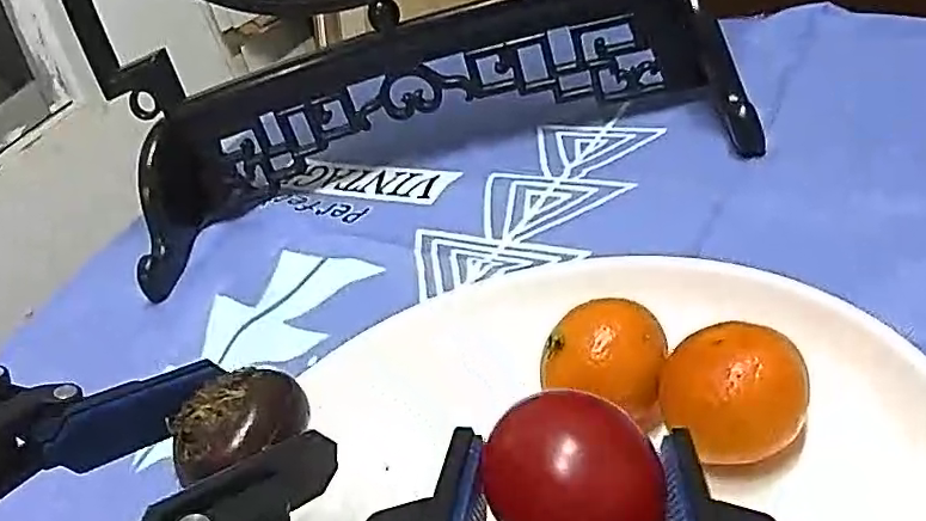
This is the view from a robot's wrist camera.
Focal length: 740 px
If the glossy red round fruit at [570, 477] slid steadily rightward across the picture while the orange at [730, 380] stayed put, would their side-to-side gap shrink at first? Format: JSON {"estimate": "yes"}
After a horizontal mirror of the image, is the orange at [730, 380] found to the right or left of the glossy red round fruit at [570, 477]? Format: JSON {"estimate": "left"}
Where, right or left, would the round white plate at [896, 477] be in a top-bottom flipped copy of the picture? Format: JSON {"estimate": "right"}
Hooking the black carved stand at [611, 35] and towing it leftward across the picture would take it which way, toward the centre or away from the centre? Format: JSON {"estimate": "toward the centre"}
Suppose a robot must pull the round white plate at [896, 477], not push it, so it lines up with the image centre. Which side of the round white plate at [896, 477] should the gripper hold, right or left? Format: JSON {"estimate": "left"}
